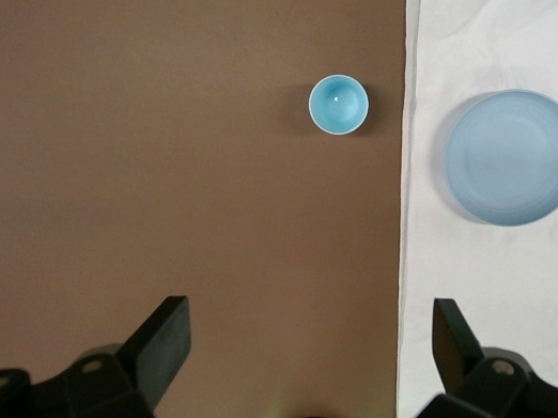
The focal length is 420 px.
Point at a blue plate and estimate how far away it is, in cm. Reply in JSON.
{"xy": [512, 150], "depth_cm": 60.7}
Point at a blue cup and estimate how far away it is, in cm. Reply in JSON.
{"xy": [339, 102], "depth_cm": 59.2}
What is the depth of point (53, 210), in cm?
65.5
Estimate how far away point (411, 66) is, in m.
0.60
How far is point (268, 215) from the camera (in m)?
0.64
